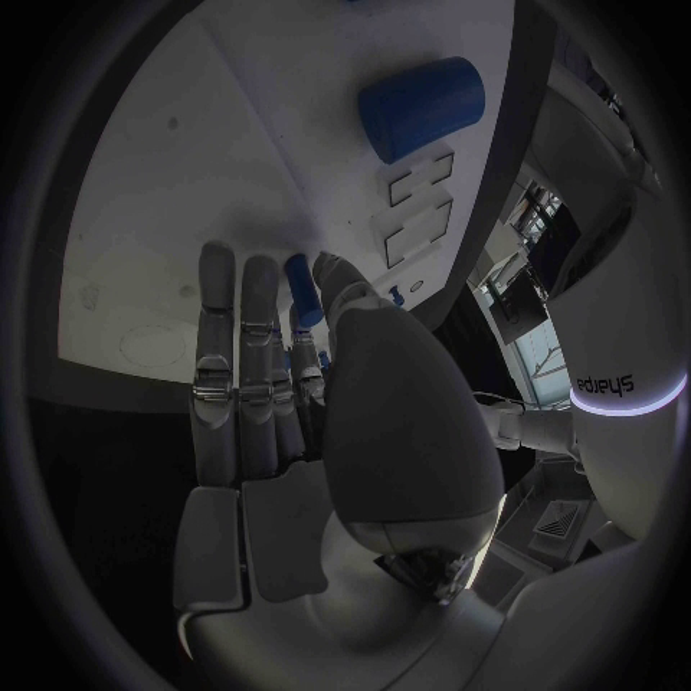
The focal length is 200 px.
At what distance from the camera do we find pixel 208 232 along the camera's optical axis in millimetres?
78

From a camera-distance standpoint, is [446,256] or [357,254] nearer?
[357,254]

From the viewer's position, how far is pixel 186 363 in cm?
16.6

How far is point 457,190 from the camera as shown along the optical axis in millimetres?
144

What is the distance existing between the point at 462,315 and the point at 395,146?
148.1 cm

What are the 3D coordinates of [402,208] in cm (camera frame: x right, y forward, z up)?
(4.5, 12.5, 8.0)

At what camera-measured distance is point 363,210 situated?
0.131 metres

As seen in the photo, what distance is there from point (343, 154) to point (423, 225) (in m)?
0.085

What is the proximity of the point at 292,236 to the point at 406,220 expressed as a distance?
86mm

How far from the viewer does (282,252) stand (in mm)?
115

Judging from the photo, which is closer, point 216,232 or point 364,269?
point 216,232

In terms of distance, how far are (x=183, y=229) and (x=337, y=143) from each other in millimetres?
86

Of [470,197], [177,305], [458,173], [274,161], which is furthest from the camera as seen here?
[470,197]

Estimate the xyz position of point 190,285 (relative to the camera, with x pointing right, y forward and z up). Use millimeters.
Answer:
(-89, 94, 28)

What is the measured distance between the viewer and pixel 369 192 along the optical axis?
0.391 feet

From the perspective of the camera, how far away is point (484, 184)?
0.150 meters

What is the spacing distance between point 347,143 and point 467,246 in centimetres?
25.7

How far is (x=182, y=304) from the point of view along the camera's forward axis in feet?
0.327

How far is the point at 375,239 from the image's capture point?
16.0cm

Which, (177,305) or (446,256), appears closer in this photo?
(177,305)

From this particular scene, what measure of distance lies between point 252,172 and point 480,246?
0.361 metres

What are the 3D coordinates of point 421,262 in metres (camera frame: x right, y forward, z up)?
(0.098, 0.216, 0.079)

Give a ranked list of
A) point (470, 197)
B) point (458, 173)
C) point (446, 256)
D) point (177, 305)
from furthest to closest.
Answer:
point (446, 256), point (470, 197), point (458, 173), point (177, 305)
